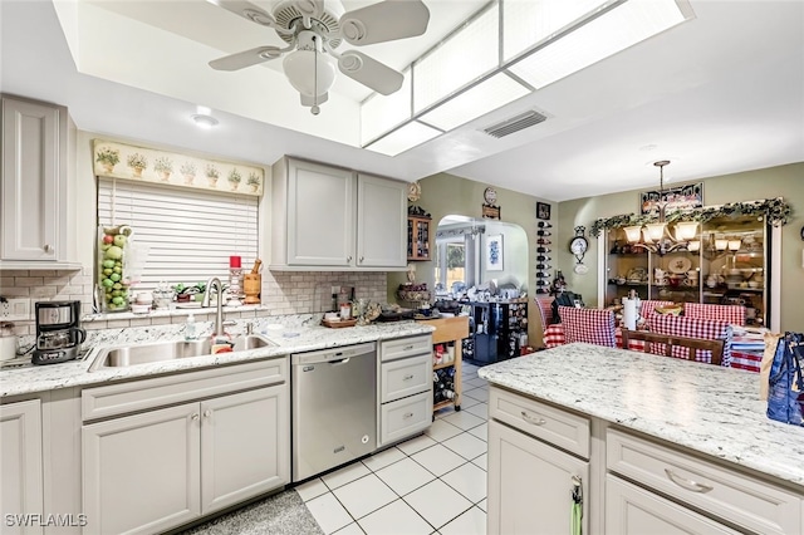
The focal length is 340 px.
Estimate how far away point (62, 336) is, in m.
1.731
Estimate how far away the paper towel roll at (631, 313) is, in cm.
308.2
